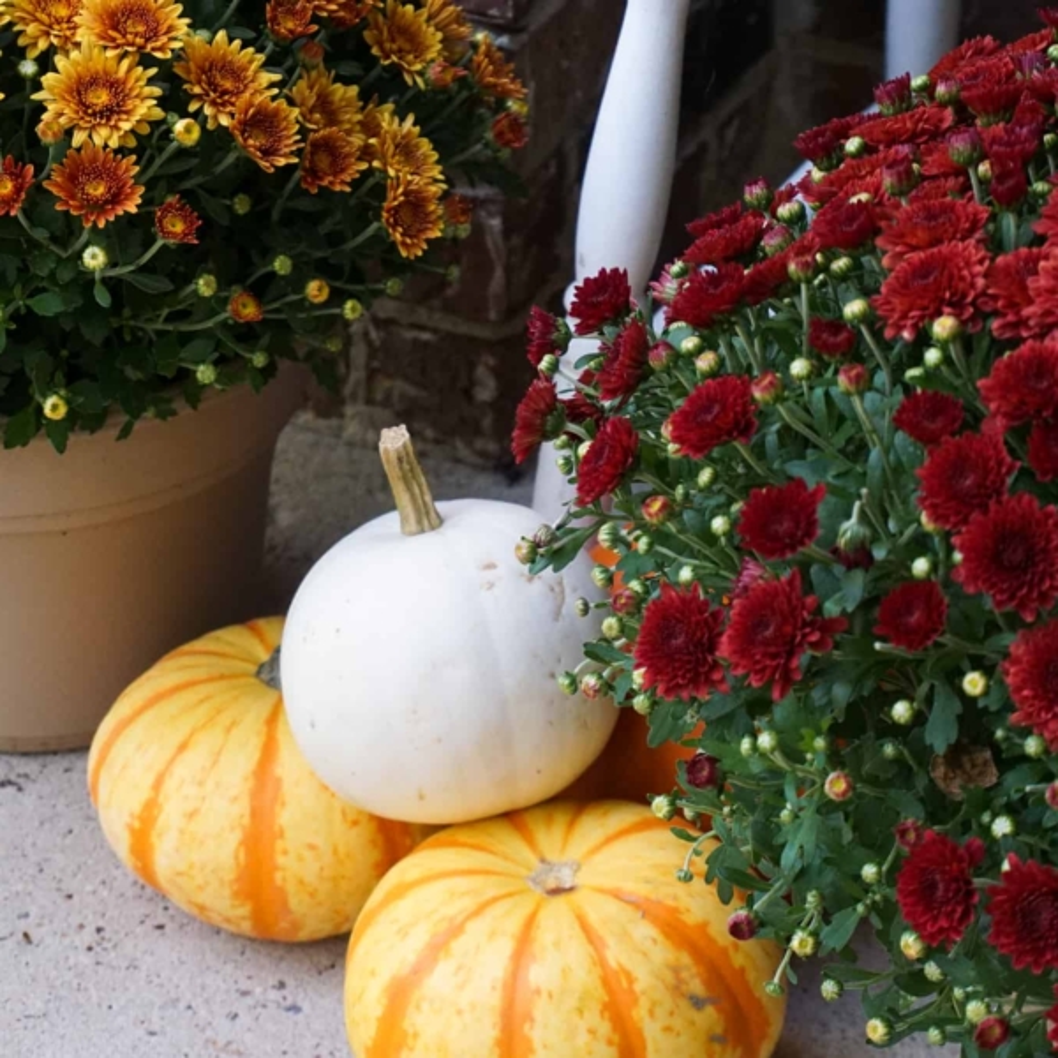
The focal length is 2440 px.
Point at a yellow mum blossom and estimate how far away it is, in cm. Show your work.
Pixel: (99, 97)
Endpoints: (41, 78), (164, 115)
Size in the image = √((164 − 41)² + (115 − 78)²) = 128 px
Physical size ≈ 5.8 cm
Depth = focal length × physical size / size in the image = 2440 × 5.8 / 128 = 110.6 cm
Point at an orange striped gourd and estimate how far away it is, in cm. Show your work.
Pixel: (233, 797)
Endpoints: (138, 681), (342, 931)
Size in the image = √((342 − 138)² + (931 − 681)²) = 323 px
Physical size ≈ 15.8 cm
Depth = focal length × physical size / size in the image = 2440 × 15.8 / 323 = 119.4 cm
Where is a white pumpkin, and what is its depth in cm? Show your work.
Pixel: (439, 660)
Endpoints: (383, 434), (482, 815)
Size in the image = √((482 − 383)² + (815 − 434)²) = 394 px
Physical size ≈ 18.4 cm
Depth = focal length × physical size / size in the image = 2440 × 18.4 / 394 = 113.9 cm
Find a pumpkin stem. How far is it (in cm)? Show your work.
Pixel: (408, 484)
Endpoints: (390, 427), (424, 531)
Size in the image = √((424 − 390)² + (531 − 427)²) = 109 px
Physical size ≈ 5.2 cm
Depth = focal length × physical size / size in the image = 2440 × 5.2 / 109 = 116.4 cm
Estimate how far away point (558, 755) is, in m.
1.151
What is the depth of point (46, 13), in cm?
110.9
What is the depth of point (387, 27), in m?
1.201
